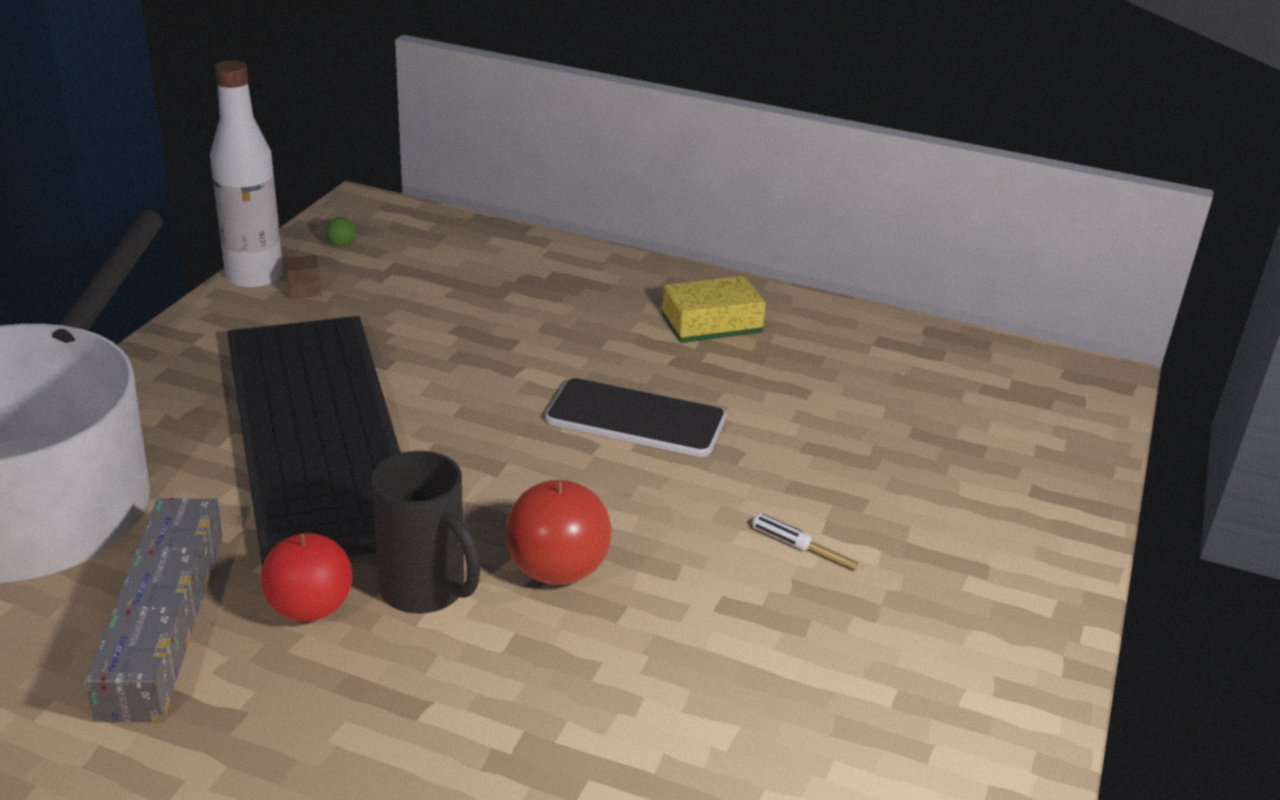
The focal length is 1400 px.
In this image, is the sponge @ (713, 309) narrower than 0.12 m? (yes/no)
yes

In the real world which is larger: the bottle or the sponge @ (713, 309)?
the bottle

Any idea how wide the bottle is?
0.06 m

